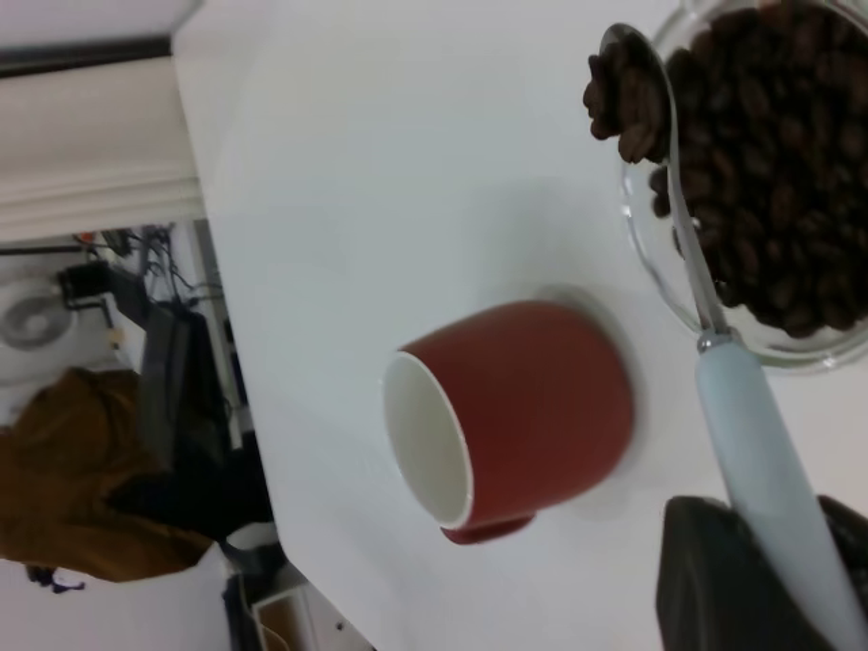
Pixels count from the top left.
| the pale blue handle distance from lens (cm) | 11 |
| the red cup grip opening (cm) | 11 |
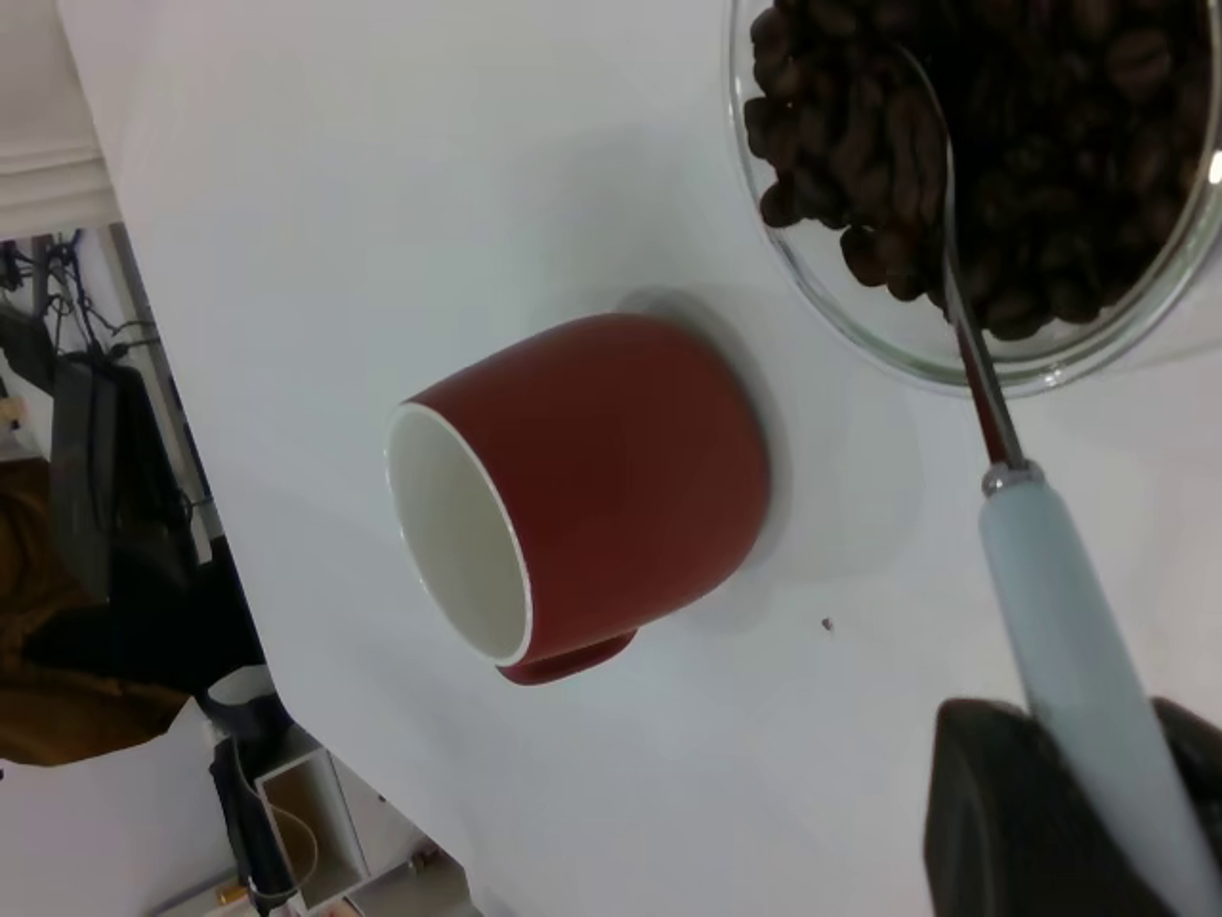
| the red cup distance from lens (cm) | 30 |
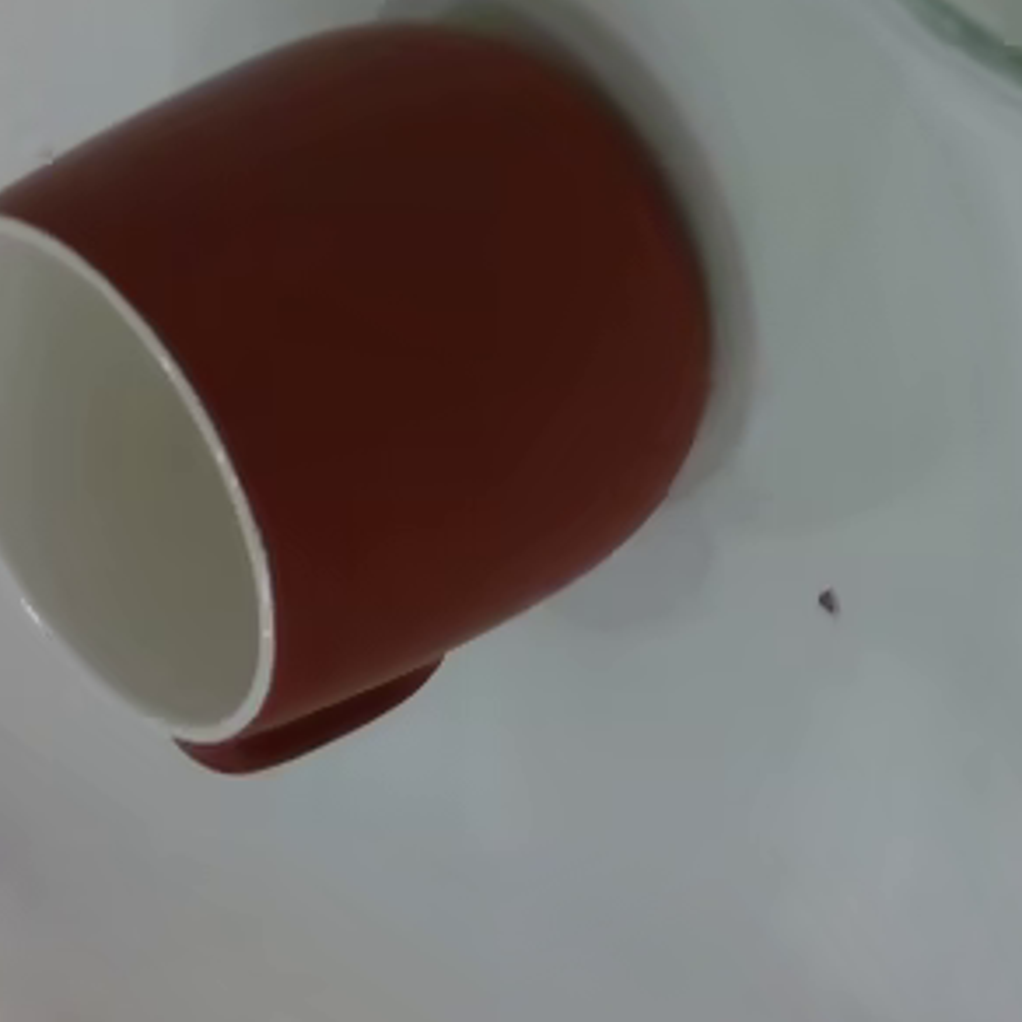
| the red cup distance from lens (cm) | 27 |
